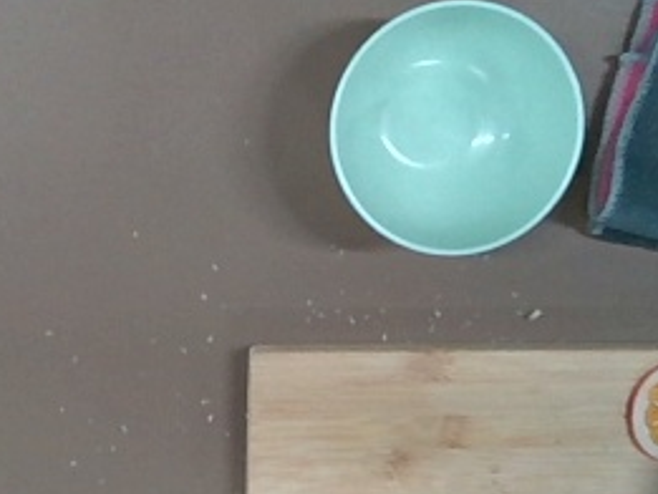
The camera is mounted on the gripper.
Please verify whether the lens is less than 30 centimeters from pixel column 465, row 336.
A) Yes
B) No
B
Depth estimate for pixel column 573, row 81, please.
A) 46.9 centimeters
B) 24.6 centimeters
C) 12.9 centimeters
A
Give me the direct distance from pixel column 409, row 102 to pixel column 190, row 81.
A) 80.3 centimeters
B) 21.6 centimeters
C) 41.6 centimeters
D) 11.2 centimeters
D
